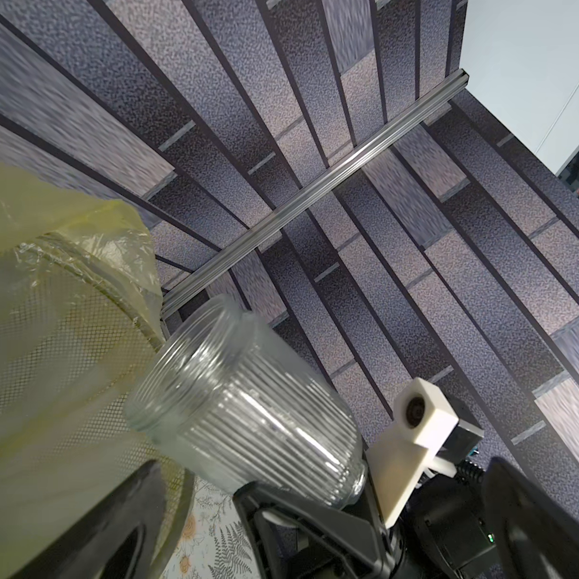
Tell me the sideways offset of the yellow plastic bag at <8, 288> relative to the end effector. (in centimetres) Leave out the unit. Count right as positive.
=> -22.2
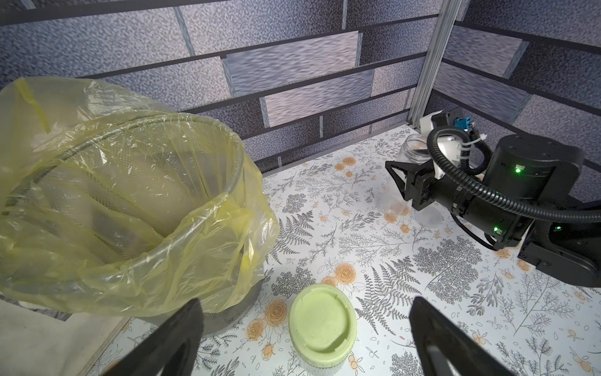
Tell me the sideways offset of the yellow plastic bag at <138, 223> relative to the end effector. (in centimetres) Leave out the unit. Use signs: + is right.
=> -24.8
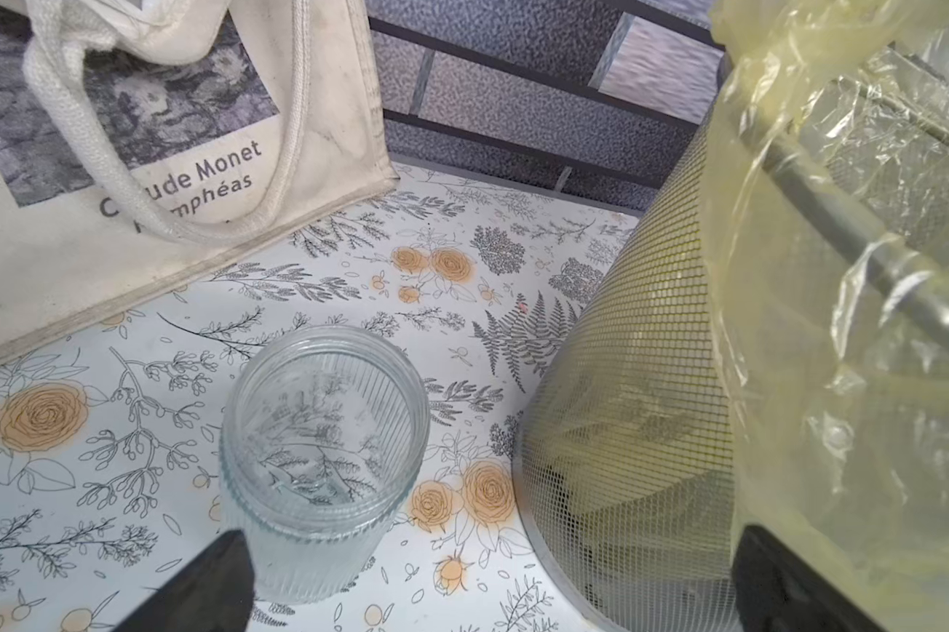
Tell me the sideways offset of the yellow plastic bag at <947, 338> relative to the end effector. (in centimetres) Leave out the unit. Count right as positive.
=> 11.1
